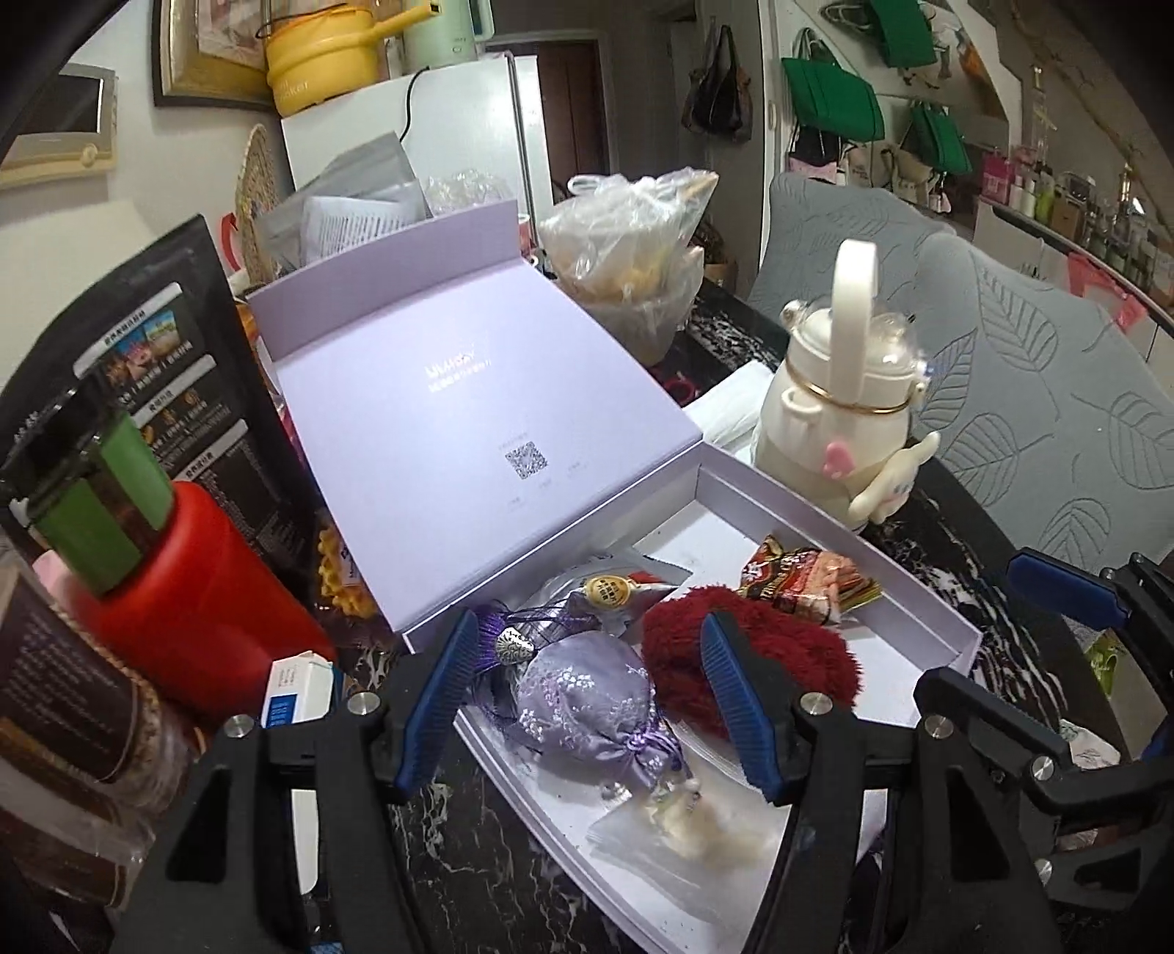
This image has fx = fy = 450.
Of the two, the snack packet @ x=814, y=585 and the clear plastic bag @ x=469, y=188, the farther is the clear plastic bag.
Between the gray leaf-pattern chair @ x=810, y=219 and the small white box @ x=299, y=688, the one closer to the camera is the small white box.
